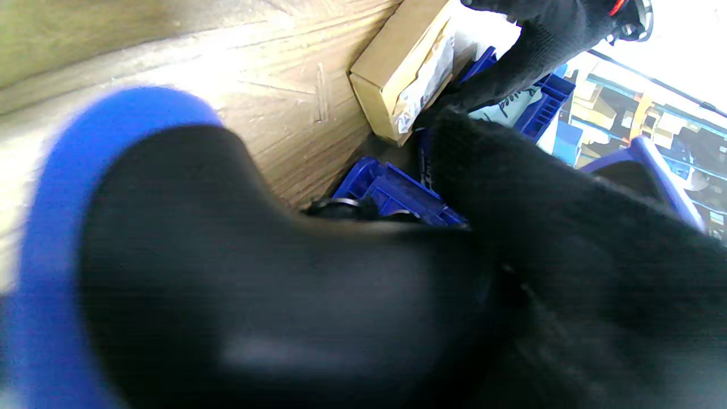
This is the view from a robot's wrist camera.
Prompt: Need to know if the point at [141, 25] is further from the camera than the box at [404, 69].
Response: no

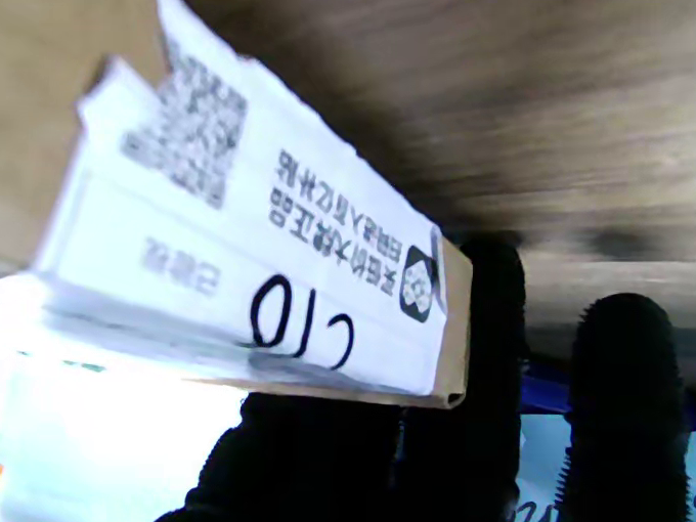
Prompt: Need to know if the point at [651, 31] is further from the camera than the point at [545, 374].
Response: no

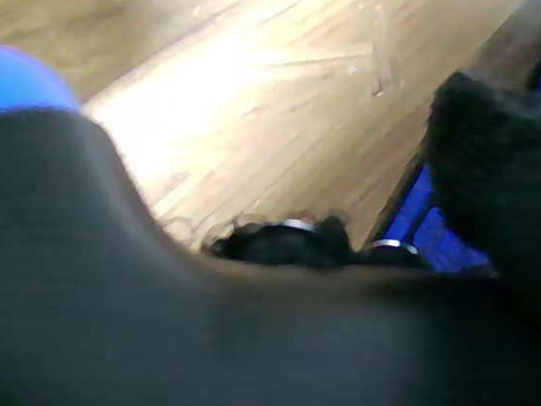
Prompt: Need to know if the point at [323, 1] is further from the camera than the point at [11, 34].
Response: yes

